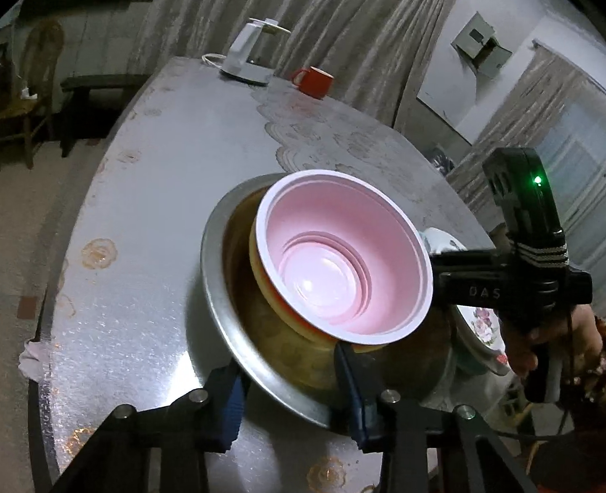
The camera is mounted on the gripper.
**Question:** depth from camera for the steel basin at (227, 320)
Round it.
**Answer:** 0.10 m

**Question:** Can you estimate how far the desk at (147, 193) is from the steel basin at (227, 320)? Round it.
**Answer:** 0.15 m

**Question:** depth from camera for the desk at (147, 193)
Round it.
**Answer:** 0.18 m

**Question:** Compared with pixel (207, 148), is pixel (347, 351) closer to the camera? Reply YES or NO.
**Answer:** YES

